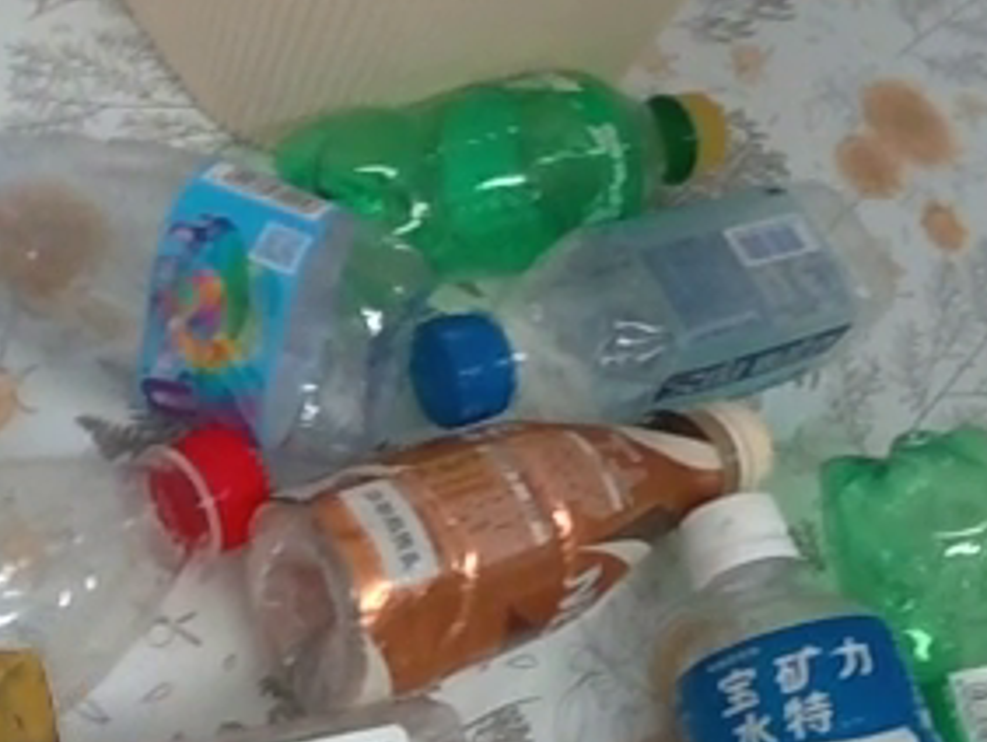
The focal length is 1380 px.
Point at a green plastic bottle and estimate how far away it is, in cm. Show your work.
Position in the image: (477, 173)
Opposite edges: (488, 85), (526, 267)
Size in the image = sqrt((526 - 488)**2 + (267 - 85)**2) = 186 px
Real size ~ 5.8 cm
Depth = focal length * real size / size in the image = 1380 * 5.8 / 186 = 43.0 cm
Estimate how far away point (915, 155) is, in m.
0.582
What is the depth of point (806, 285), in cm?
43.5
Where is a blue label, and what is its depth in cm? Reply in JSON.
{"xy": [806, 722], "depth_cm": 33.8}
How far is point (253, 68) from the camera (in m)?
0.439
